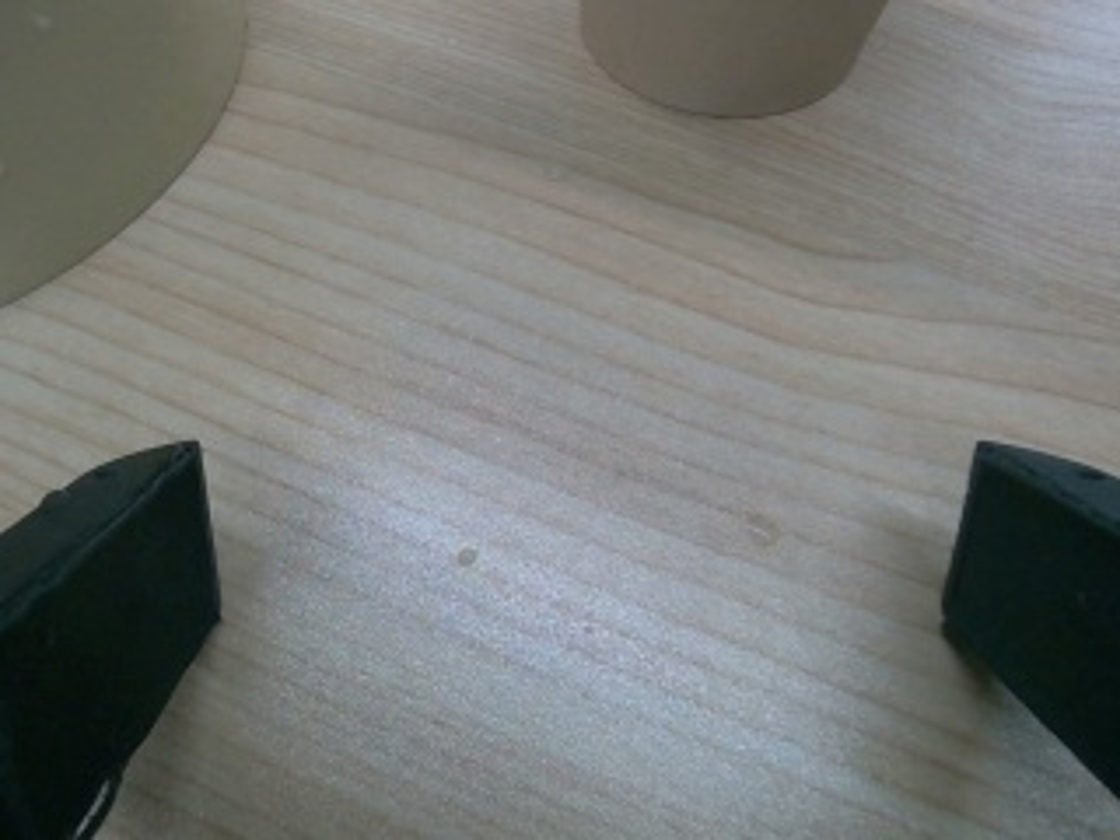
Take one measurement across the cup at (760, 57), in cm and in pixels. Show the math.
Physical size: about 4.5 cm
Endpoints: (596, 57), (855, 57)
Size in pixels = 855 - 596 = 259 px
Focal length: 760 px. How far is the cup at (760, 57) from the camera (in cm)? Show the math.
Distance from the camera = focal length * physical size / size in pixels = 760 * 4.5 / 259 = 13.2 cm
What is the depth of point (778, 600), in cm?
9.7
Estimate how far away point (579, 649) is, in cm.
9.5
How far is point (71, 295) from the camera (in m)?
0.119
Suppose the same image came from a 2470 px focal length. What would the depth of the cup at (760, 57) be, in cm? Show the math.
Distance from the camera = focal length * physical size / size in pixels = 2470 * 4.5 / 259 = 42.9 cm
